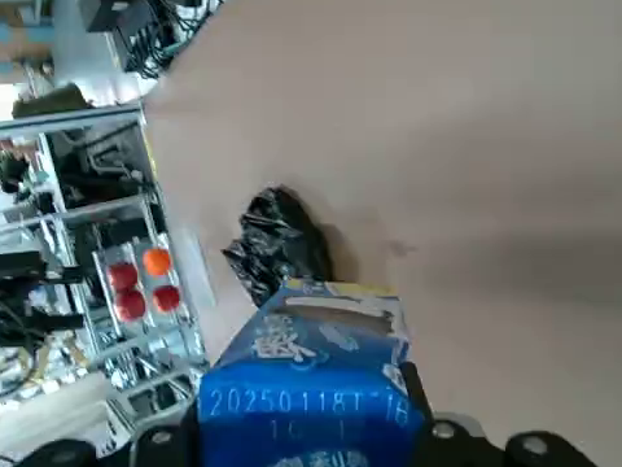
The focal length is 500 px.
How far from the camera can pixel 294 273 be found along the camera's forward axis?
2.654 ft

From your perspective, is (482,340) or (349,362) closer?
(349,362)

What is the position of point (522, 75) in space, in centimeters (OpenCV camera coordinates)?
(19.9, -14.8, 44.9)

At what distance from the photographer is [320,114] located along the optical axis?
73.9 cm

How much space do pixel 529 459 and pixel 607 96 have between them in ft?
1.282

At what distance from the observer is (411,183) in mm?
614

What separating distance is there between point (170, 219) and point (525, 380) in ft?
3.830

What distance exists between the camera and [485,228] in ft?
1.762

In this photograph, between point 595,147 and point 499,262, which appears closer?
point 595,147

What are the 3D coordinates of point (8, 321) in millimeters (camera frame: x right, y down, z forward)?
(-346, 99, 604)

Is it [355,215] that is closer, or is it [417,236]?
[417,236]

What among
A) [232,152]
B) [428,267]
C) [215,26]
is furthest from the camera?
[232,152]

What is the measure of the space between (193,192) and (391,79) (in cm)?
79.2

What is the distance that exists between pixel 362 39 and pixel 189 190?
0.781 meters

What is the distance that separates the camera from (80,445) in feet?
0.365

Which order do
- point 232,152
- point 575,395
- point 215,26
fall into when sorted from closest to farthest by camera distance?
point 575,395, point 215,26, point 232,152

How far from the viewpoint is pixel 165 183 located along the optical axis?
1457mm

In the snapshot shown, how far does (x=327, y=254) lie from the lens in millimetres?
813

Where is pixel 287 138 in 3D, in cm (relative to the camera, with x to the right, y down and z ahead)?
(-3.9, -15.9, 83.4)

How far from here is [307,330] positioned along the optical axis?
152 mm

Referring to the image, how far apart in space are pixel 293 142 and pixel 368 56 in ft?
0.781

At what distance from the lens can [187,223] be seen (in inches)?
54.25

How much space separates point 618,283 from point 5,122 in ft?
4.695
